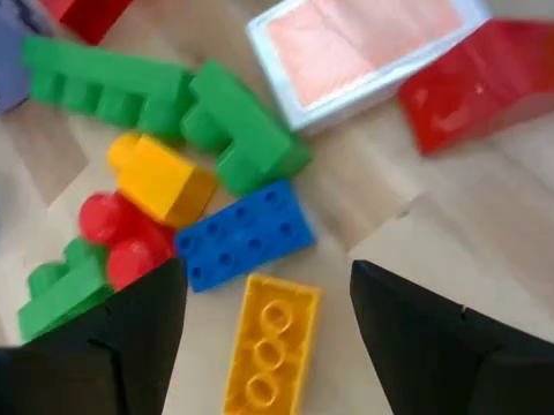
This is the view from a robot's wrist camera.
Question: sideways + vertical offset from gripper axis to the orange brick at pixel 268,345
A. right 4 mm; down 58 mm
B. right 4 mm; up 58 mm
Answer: A.

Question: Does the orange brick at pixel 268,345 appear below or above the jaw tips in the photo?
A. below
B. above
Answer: A.

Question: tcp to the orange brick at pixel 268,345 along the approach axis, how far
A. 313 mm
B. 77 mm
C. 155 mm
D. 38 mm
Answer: D.

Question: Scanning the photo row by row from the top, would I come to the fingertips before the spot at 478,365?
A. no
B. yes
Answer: B.

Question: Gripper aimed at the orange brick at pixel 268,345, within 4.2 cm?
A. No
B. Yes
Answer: A.

